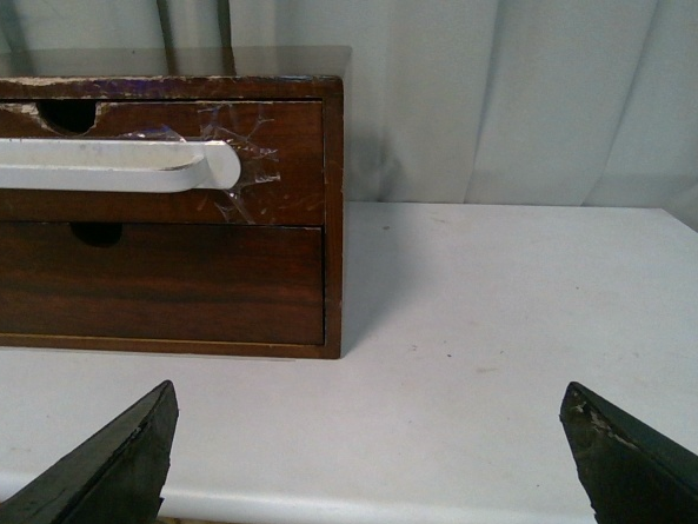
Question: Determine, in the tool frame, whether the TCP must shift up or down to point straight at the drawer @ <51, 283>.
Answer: The gripper should go down.

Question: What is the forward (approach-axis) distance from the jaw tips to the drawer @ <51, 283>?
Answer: 240 millimeters along the approach axis.

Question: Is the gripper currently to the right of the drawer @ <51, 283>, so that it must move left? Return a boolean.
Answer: true

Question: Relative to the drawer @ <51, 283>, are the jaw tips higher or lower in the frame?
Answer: In the frame, the jaw tips appear lower than the drawer @ <51, 283>.

